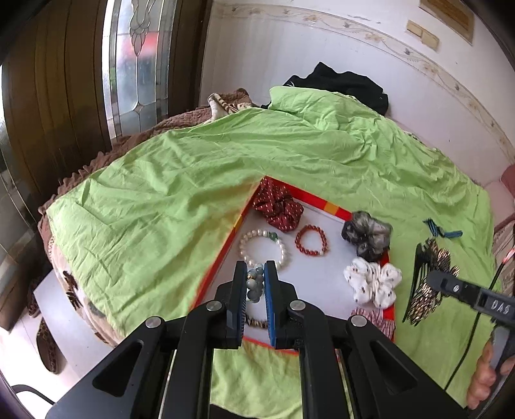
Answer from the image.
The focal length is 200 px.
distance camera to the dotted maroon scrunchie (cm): 31
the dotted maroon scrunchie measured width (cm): 8
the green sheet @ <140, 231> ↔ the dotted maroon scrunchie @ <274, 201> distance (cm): 21
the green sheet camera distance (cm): 25
